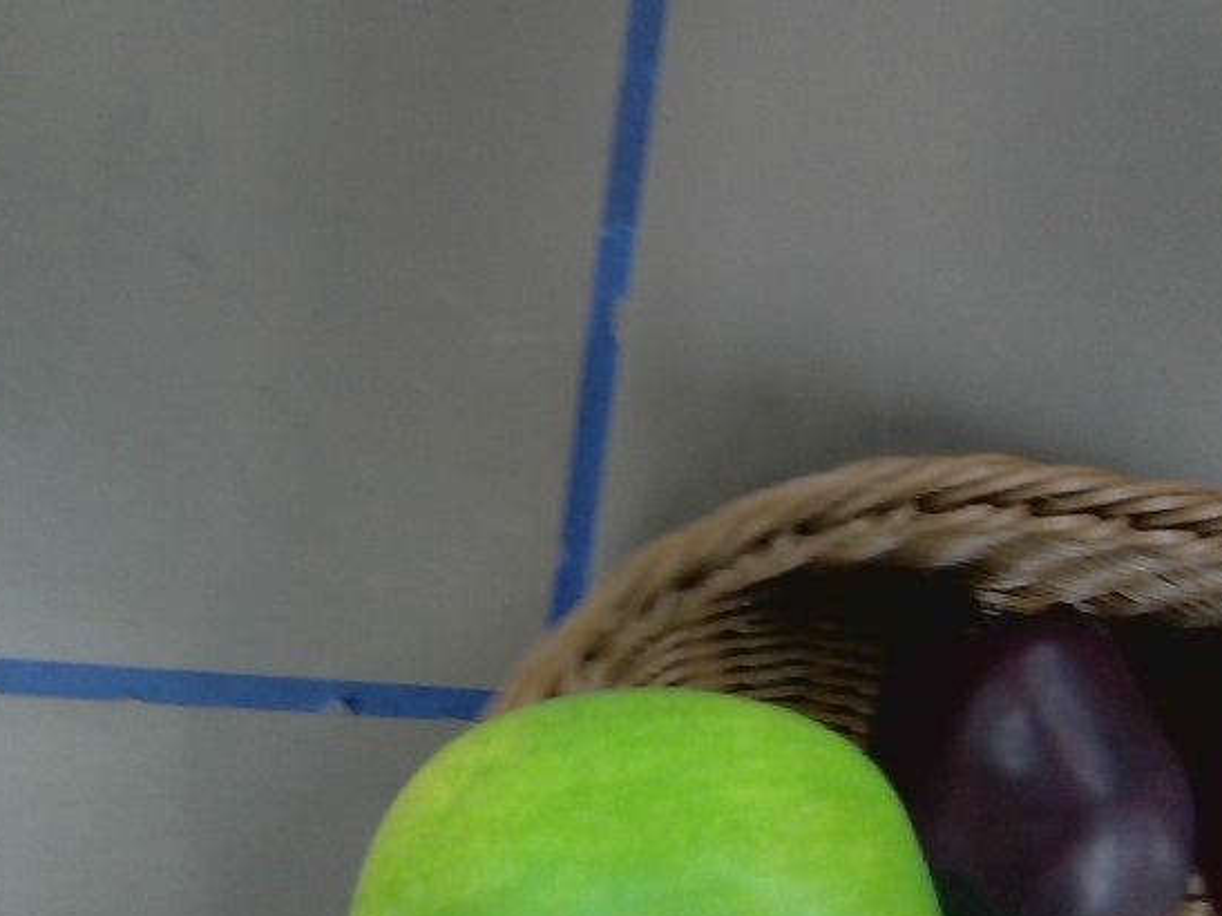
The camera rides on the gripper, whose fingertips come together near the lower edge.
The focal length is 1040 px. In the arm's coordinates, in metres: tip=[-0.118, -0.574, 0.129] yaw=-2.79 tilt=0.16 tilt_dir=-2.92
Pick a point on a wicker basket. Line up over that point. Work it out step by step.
Wicker basket: pixel (1129, 557)
Where the gripper would land: (621, 910)
Error right in the picture ~ 0.149 m
Error up in the picture ~ 0.036 m
Picture right, in the arm's axes = (cos(yaw), sin(yaw)) = (cos(-2.79), sin(-2.79)) = (-0.939, -0.344)
Picture up, in the arm's axes = (-sin(yaw), cos(yaw)) = (0.344, -0.939)
Move = error right * picture right + error up * picture up = 0.149 * (-0.939, -0.344) + 0.036 * (0.344, -0.939) = (-0.128, -0.085) m
Goal = tip + move = (-0.118, -0.574) + (-0.128, -0.085) = (-0.246, -0.659) m
Distance to move = sqrt((-0.128)**2 + (-0.085)**2) = 0.154 m
Lined up to begin with (within 0.02 m)? 0.154 >= 0.02, so no
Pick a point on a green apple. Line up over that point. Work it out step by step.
Green apple: pixel (633, 881)
Where the gripper would land: (621, 910)
Error right in the picture ~ -0.005 m
Error up in the picture ~ 0.017 m
Picture right, in the arm's axes = (cos(yaw), sin(yaw)) = (cos(-2.79), sin(-2.79)) = (-0.939, -0.344)
Picture up, in the arm's axes = (-sin(yaw), cos(yaw)) = (0.344, -0.939)
Move = error right * picture right + error up * picture up = -0.005 * (-0.939, -0.344) + 0.017 * (0.344, -0.939) = (0.011, -0.014) m
Goal = tip + move = (-0.118, -0.574) + (0.011, -0.014) = (-0.107, -0.588) m
Distance to move = sqrt(0.011**2 + (-0.014)**2) = 0.018 m
Lined up to begin with (within 0.02 m)? 0.018 < 0.02, so yes
